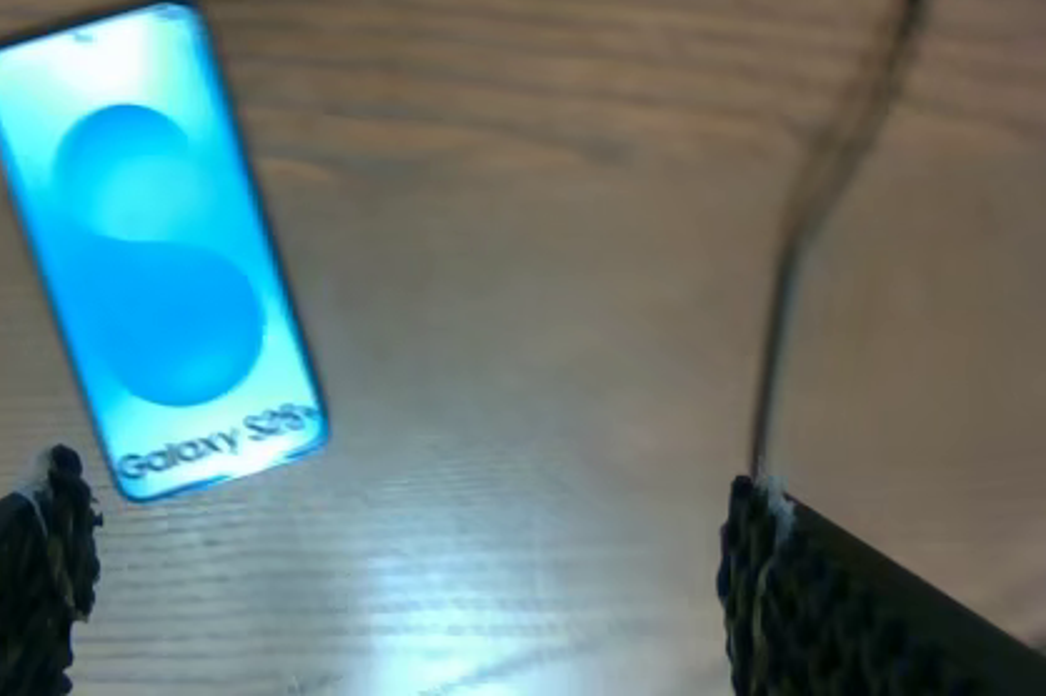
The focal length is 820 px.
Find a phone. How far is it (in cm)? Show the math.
Pixel: (103, 98)
Edges: (78, 20), (223, 479)
Span in the image = √((223 - 78)² + (479 - 20)²) = 481 px
True span ≈ 15.7 cm
Depth = focal length × true span / span in the image = 820 × 15.7 / 481 = 26.8 cm
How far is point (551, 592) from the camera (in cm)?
30.4
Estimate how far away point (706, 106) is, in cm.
29.5
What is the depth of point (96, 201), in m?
0.262
